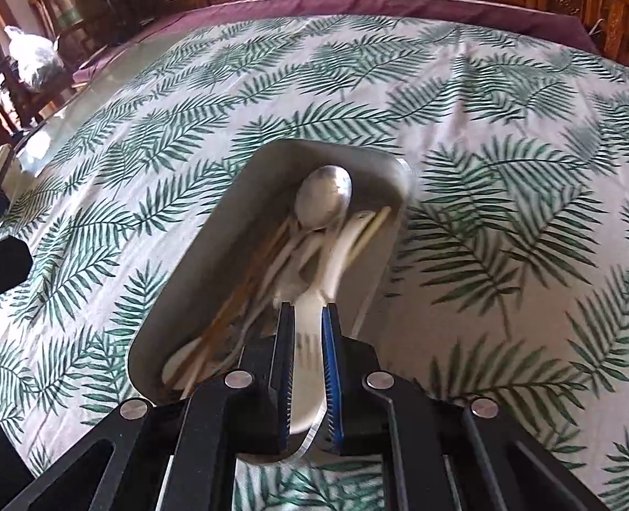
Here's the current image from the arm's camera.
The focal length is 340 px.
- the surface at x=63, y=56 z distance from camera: 107.6 cm.
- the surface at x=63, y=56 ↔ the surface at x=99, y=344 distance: 166.8 cm.
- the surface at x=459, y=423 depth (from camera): 6.9 cm.
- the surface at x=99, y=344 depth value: 24.5 cm.
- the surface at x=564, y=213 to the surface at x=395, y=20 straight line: 44.1 cm.
